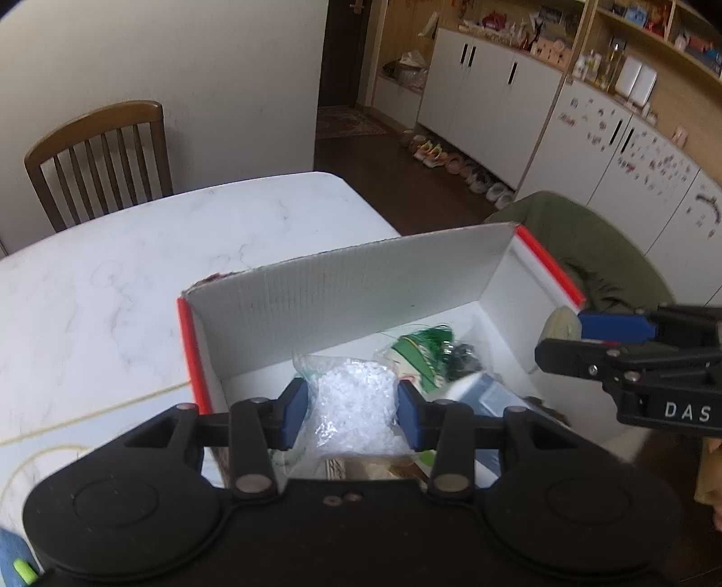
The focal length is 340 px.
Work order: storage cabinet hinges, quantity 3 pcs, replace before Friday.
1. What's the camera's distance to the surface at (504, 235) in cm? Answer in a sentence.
The depth is 27 centimetres.
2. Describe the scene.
A black gripper with blue pads is positioned over an open white box with red edges, beside or on a white marble-look table. Inside the box are several packaged items, including something green. In the background are white cabinets, shelves of assorted items and a row of shoes on a dark floor.
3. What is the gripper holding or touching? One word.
Bag
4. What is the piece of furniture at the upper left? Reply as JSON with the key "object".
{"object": "wooden chair"}
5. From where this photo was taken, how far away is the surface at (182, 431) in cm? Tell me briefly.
Approximately 8 centimetres.
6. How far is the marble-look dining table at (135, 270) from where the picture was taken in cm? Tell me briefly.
32 centimetres or so.
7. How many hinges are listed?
3 pcs
